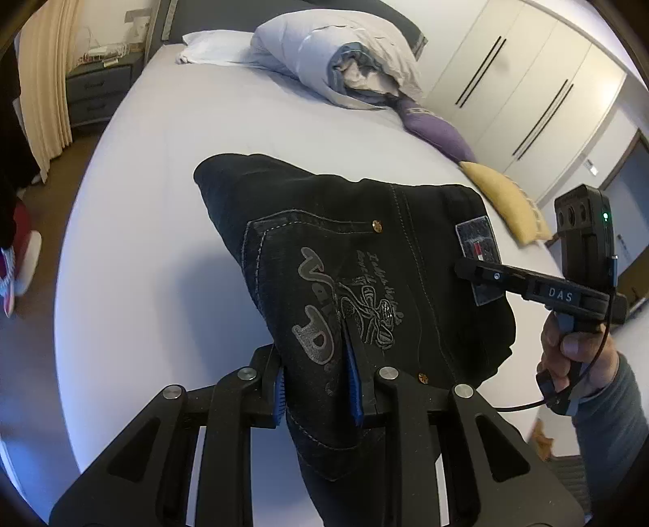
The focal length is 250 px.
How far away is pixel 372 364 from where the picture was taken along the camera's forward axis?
84 mm

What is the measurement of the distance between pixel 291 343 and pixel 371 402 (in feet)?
0.13

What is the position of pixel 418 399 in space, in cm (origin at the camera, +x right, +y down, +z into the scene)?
(2.9, 3.9, 6.2)

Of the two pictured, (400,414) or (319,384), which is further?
(319,384)

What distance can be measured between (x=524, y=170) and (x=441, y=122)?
73.33 inches

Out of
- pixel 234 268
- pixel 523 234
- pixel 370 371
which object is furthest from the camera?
pixel 523 234

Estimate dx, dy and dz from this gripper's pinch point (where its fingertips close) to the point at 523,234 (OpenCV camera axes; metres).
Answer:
(0.754, -0.143, 0.575)

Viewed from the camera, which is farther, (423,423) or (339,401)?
(339,401)

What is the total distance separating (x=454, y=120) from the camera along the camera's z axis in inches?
86.32

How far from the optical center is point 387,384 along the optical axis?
0.07 m

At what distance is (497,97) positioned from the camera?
1.70 meters

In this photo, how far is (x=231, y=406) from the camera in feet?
0.20

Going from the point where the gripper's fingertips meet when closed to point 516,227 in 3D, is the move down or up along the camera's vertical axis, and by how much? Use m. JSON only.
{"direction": "up", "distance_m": 0.171}

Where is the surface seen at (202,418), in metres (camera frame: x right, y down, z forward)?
(-0.036, 0.047, 0.061)

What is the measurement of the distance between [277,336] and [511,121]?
297.8 centimetres

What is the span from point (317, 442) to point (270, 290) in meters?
0.07

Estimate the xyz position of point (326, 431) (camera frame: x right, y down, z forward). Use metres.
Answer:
(0.003, 0.065, 0.084)

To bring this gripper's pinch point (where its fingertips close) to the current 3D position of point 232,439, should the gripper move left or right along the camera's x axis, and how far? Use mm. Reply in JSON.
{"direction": "left", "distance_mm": 21}

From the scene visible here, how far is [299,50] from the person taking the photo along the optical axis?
62.2 cm

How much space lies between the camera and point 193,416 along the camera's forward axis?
2.36 inches

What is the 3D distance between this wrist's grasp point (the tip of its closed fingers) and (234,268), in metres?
0.14

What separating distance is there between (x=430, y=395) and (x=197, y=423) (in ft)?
0.24

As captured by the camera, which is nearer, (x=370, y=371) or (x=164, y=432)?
(x=164, y=432)

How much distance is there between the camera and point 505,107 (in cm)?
168.9

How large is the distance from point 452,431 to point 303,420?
0.06 m

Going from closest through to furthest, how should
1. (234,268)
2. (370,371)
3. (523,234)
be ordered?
(370,371) < (234,268) < (523,234)

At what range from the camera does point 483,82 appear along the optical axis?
1.72 metres
